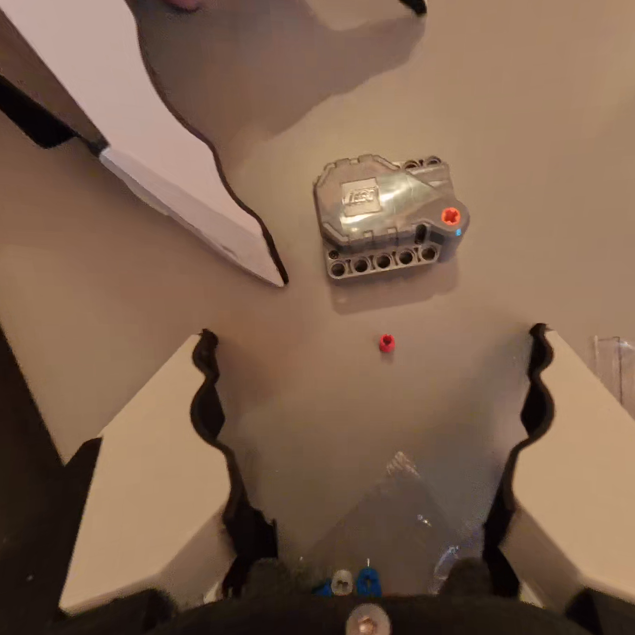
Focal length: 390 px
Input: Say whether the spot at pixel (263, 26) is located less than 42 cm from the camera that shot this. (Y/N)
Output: Y
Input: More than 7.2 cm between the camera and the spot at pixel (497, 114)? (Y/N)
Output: Y
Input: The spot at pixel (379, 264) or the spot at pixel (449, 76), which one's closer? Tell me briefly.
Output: The spot at pixel (379, 264), I think.
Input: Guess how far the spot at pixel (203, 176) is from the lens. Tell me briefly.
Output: That's 12.5 cm.
